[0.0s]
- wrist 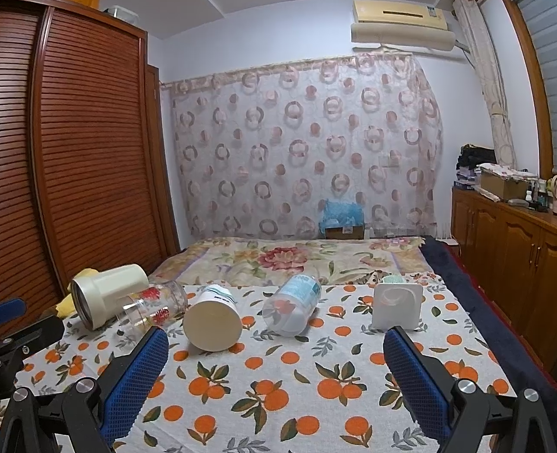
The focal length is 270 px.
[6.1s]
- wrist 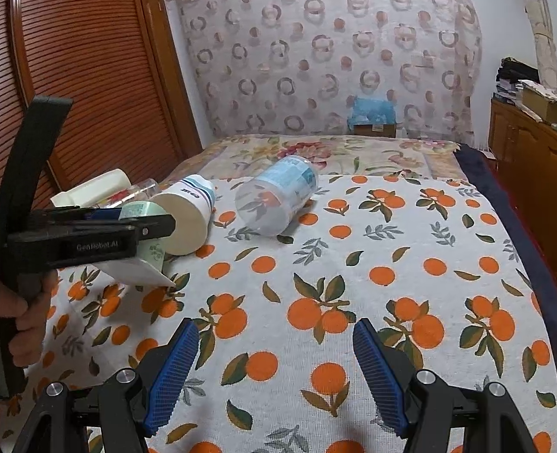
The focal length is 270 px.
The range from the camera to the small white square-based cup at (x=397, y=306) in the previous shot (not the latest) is 29.5 cm.
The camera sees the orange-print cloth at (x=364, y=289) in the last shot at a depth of 19.0 cm.
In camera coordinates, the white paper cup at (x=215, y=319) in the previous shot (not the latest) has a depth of 29.1 cm.
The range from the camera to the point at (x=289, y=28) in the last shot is 161.4 cm.
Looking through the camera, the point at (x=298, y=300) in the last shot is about 19.3 cm away.
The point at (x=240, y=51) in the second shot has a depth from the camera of 181.3 cm.
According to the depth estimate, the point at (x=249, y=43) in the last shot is 175.9 cm from the camera.
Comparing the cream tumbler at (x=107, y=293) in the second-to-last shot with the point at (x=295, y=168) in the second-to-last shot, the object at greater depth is the point at (x=295, y=168) in the second-to-last shot.
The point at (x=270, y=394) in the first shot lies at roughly 22.3 cm from the camera.
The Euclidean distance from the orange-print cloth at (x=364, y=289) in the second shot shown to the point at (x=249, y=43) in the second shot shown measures 220.3 cm.
